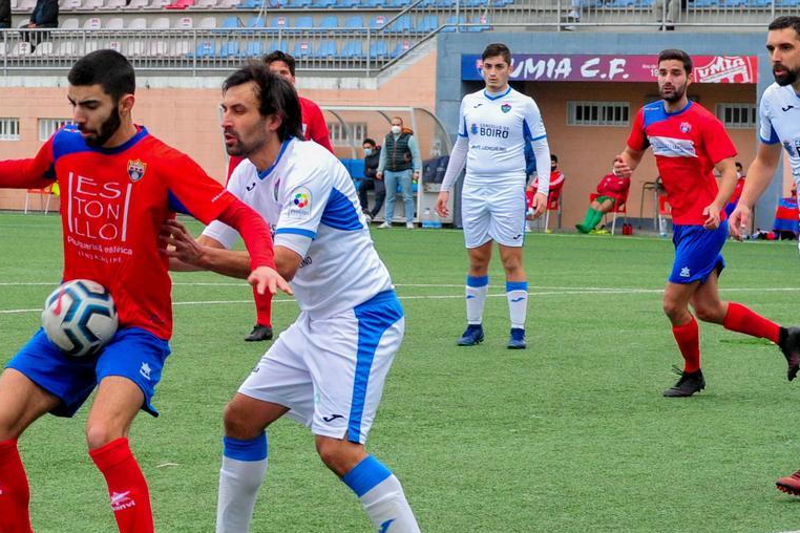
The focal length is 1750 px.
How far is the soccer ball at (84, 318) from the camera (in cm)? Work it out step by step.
Edges: (78, 279), (78, 357)
Physical size ~ 24.7 cm
Apparent size = 357 - 279 = 78 px
Depth = focal length * physical size / apparent size = 1750 * 24.7 / 78 = 554.2 cm
